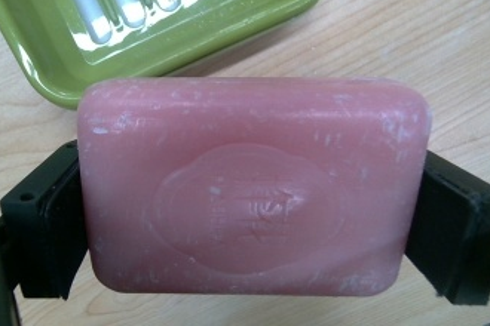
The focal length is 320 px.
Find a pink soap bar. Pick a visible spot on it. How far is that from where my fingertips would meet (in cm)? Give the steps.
Where the fingertips would meet: at (232, 154), depth ~ 11.2 cm
Pink soap bar: at (253, 174), depth ~ 6.5 cm
Ahead = object depth - fingertip depth = 6.5 - 11.2 = -4.7 cm
Right of the fingertips ~ 0.0 cm
Down from the fingertips ~ 0.3 cm
Total distance = sqrt(ahead**2 + right**2 + down**2) = sqrt((-4.7)**2 + 0.0**2 + 0.3**2) = 4.7 cm
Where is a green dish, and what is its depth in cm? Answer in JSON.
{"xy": [198, 21], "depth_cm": 14.3}
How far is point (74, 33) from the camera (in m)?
0.145
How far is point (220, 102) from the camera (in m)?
0.061
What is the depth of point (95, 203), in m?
0.072
